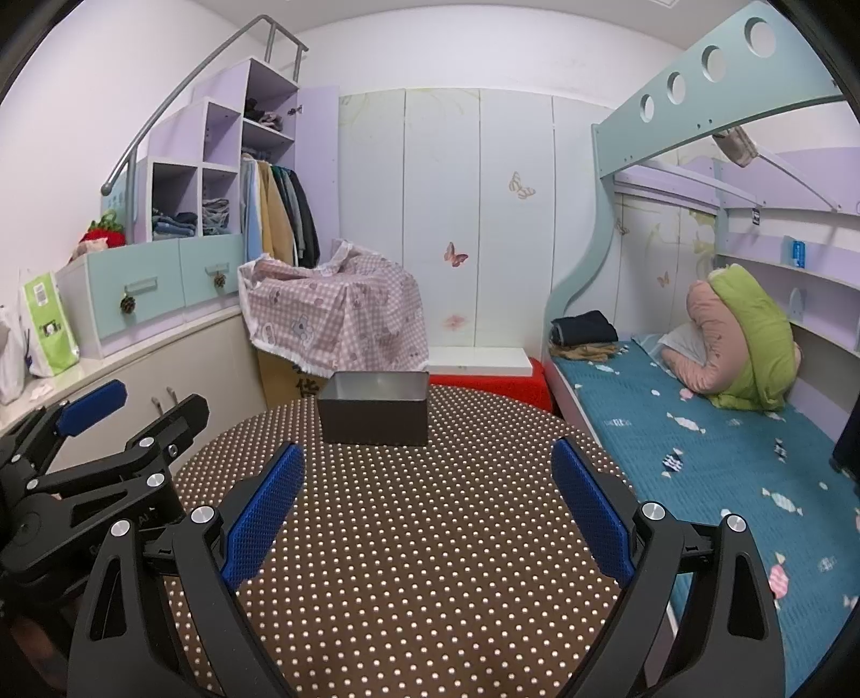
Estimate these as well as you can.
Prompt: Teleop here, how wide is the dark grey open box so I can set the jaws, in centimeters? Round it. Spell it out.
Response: Fourteen centimetres.

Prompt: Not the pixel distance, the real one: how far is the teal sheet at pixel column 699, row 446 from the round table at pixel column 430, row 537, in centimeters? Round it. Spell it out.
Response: One hundred centimetres.

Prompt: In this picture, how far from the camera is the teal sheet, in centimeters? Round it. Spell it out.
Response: Seventy-six centimetres.

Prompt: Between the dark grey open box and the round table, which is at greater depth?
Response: The dark grey open box.

